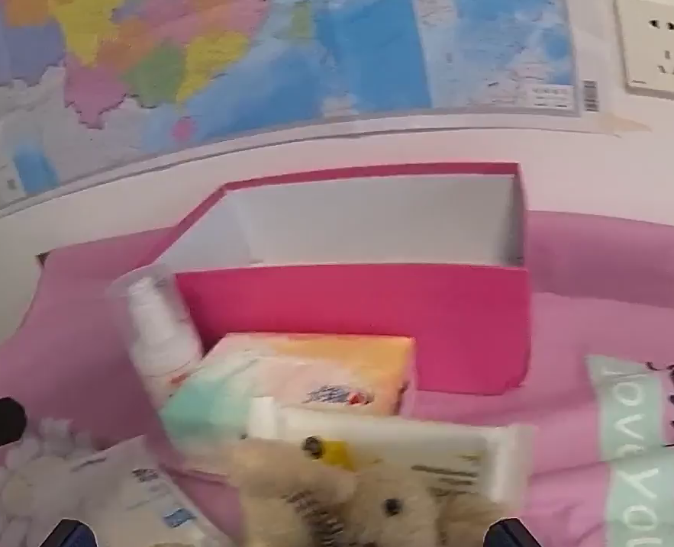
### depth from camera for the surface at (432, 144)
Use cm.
42.5 cm

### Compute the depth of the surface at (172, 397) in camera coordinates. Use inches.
9.8 in

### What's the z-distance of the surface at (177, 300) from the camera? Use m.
0.277 m

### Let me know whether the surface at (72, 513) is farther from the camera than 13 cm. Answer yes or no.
Yes

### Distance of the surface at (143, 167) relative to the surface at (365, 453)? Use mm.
479 mm

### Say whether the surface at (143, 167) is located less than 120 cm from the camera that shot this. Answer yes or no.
Yes

